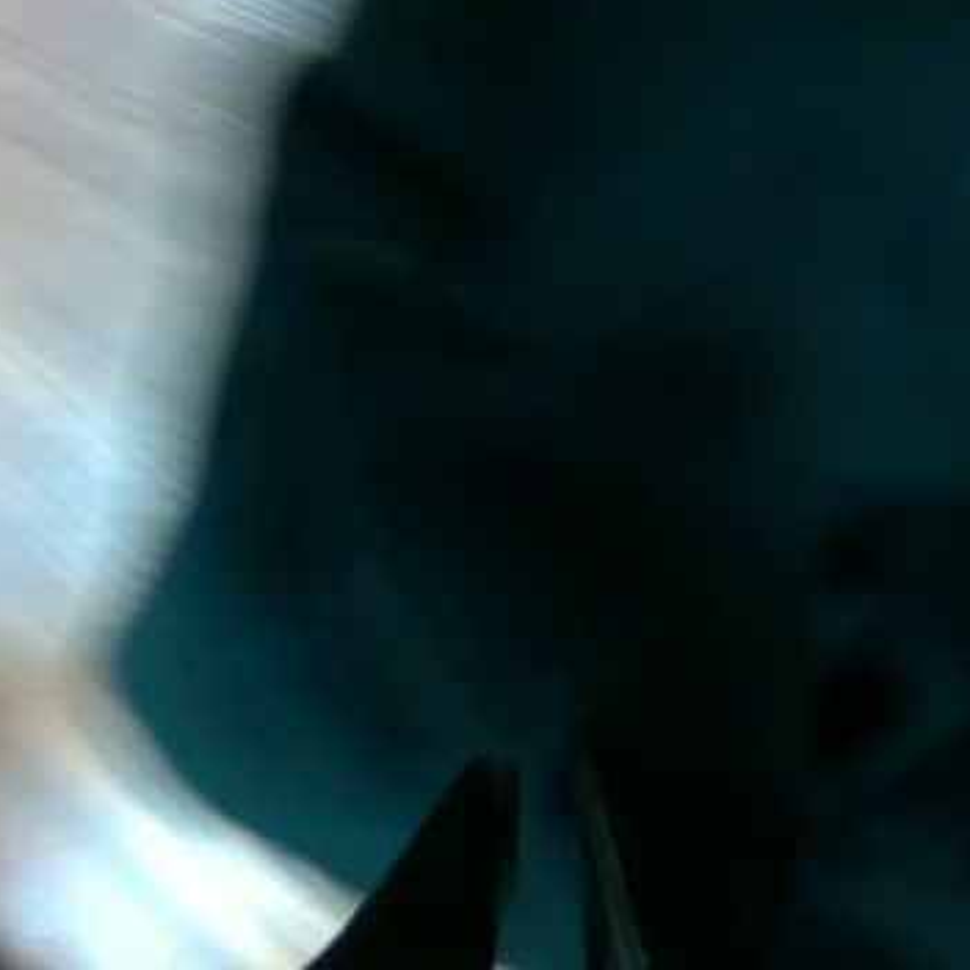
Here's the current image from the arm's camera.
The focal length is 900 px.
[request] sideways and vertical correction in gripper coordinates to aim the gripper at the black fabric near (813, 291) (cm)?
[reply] Move 4.2 centimetres to the right and 3.8 centimetres up.
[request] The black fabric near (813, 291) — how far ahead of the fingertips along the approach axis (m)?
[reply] Estimated 0.068 metres.
